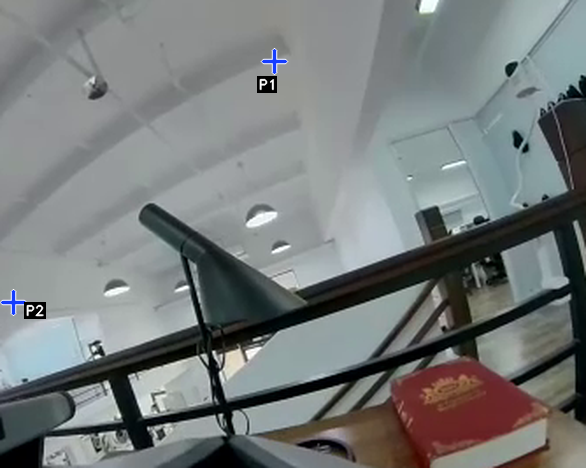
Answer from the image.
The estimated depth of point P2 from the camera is 349 cm.
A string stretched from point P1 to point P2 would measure 646 cm.
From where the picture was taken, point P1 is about 337 cm away.
